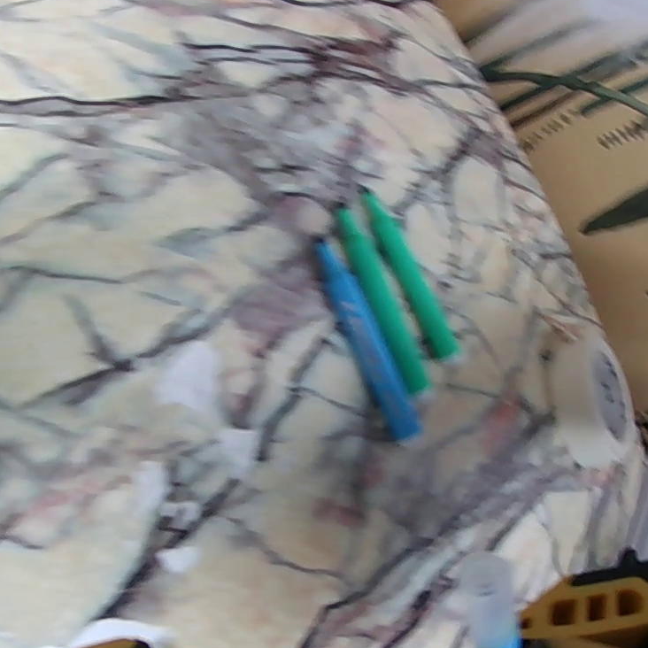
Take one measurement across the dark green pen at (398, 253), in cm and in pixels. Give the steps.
Physical size ≈ 11.7 cm
Edges: (367, 189), (451, 359)
Apparent size = √((451 − 367)² + (359 − 189)²) = 190 px
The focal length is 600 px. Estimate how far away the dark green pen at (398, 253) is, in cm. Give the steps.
Distance = focal length × physical size ÷ apparent size = 600 × 11.7 ÷ 190 = 36.9 cm
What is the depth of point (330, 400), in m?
0.294
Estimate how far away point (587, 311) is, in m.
0.605
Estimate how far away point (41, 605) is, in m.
0.171
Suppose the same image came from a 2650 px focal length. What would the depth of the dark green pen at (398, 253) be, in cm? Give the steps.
Distance = focal length × physical size ÷ apparent size = 2650 × 11.7 ÷ 190 = 163.2 cm
